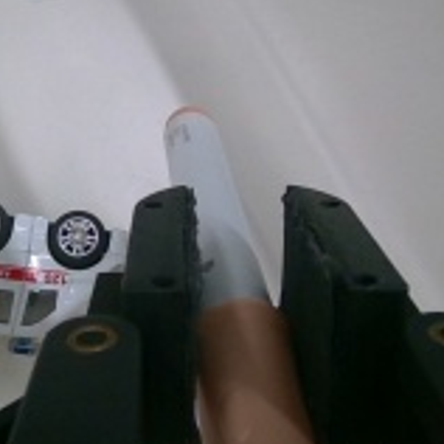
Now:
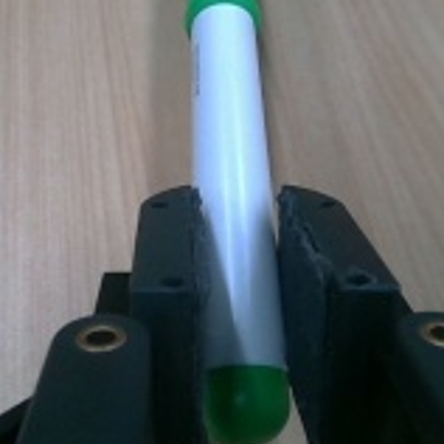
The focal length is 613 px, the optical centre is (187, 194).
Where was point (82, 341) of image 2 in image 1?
on the gripper
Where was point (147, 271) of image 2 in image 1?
on the gripper
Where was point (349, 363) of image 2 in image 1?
on the gripper
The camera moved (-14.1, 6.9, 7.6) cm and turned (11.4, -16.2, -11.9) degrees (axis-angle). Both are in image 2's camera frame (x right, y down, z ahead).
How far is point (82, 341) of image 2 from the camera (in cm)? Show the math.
In image 1: it moves with the camera, so can't triangulate
Depth ≈ 6.8 cm
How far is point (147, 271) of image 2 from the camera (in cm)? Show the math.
In image 1: it moves with the camera, so can't triangulate
Depth ≈ 7.6 cm
